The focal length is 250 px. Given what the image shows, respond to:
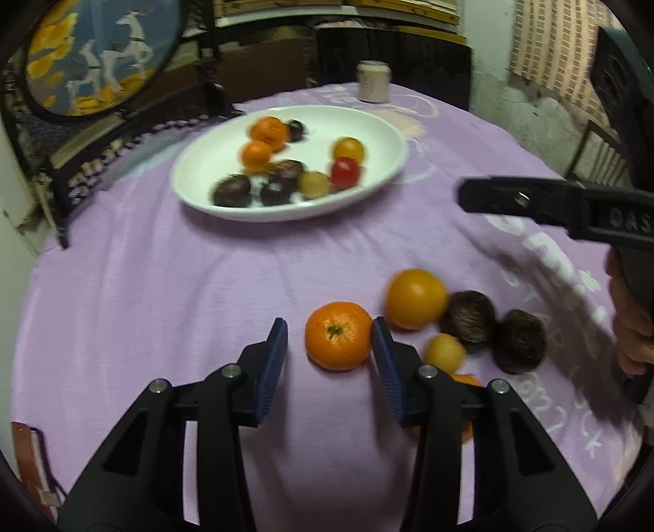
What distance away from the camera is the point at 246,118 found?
1.023 ft

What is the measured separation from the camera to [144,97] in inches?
26.89

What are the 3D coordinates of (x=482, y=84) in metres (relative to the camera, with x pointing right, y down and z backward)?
(0.967, -1.088, -1.050)

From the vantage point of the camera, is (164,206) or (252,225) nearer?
(252,225)

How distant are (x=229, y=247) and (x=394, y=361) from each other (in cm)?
15.8

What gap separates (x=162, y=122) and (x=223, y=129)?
0.540 ft

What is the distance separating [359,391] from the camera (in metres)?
0.124

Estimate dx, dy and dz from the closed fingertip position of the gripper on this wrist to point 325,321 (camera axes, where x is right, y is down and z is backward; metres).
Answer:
(0.000, -0.003, 0.005)

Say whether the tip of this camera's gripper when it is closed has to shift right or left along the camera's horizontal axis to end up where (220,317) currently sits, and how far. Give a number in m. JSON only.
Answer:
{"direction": "left", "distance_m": 0.071}

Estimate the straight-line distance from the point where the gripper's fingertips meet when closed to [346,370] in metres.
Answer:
0.030

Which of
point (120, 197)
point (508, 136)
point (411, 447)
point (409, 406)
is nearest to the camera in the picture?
point (409, 406)

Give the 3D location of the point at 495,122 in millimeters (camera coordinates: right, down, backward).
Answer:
(1055, -859, -1140)

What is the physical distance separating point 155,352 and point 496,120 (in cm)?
180.1

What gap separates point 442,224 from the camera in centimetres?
20.5

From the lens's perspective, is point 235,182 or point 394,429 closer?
point 394,429

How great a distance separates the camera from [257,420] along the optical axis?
6.2 centimetres

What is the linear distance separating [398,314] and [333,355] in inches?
1.63

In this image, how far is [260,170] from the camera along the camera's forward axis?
244 mm

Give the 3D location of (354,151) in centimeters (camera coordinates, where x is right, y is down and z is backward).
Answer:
(2.6, -10.2, -22.2)

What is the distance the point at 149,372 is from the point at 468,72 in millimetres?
1843

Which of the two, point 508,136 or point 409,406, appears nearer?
point 409,406

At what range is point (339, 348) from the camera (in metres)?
0.116

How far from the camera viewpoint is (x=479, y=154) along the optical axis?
29.1 cm

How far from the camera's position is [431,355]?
4.72 inches

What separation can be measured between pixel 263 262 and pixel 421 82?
1.995 meters

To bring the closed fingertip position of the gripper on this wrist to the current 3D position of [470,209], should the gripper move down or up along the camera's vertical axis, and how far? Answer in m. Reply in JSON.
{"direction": "up", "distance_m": 0.060}

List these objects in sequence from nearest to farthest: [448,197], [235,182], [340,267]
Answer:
[340,267] → [235,182] → [448,197]
